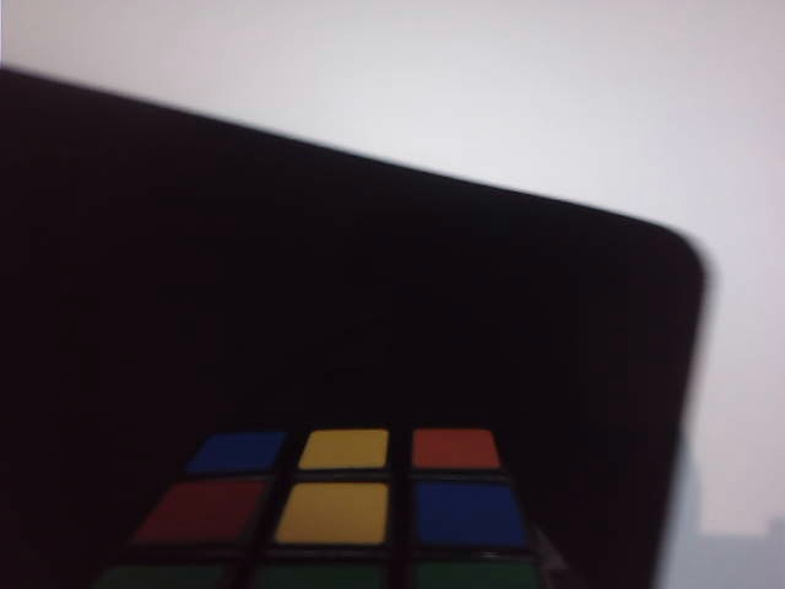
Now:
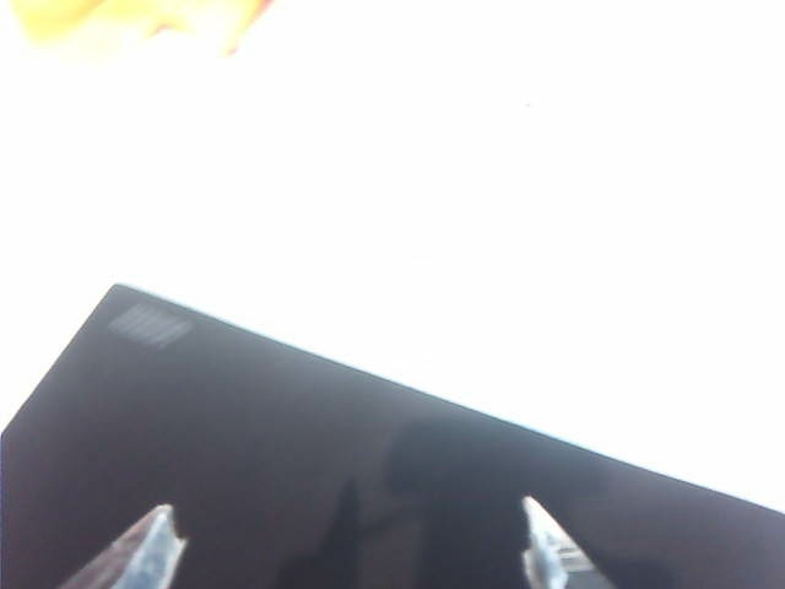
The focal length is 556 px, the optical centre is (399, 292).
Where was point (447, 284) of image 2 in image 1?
out of view
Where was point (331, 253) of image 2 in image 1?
out of view
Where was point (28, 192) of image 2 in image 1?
out of view
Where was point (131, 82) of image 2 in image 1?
out of view
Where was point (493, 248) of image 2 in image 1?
out of view
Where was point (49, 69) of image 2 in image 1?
out of view
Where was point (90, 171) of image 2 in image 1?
out of view
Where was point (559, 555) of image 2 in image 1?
on the gripper
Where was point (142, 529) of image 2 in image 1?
on the gripper
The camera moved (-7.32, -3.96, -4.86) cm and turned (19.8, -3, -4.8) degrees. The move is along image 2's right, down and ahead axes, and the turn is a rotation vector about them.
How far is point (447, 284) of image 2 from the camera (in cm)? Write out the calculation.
Match in image 1: out of view, so can't triangulate
Depth ~ 28.3 cm
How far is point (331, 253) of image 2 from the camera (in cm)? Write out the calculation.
Match in image 1: out of view, so can't triangulate
Depth ~ 30.0 cm
